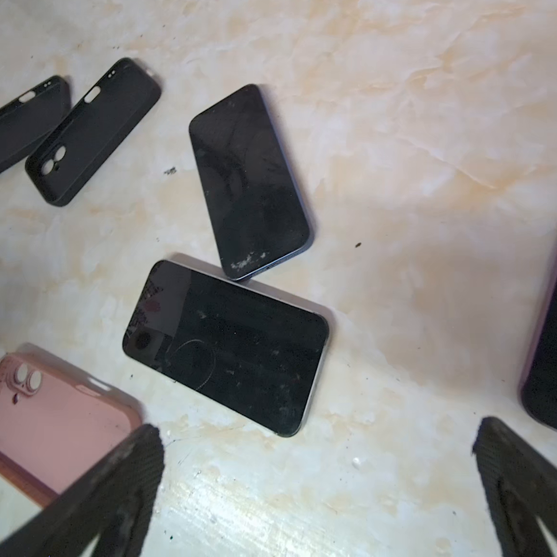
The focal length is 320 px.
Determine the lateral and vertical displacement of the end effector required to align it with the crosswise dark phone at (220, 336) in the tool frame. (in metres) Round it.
0.06 metres to the left, 0.06 metres down
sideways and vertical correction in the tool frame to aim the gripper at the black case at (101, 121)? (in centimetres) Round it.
21 centimetres to the left, 5 centimetres up
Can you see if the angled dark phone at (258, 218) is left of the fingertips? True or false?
true
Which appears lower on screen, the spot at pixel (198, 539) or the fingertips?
the spot at pixel (198, 539)
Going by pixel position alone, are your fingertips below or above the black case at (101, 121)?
below
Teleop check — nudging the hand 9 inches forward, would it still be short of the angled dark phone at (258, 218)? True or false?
false
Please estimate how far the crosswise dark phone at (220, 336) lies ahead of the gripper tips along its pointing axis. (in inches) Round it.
4 inches
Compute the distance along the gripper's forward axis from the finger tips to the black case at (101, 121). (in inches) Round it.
11 inches
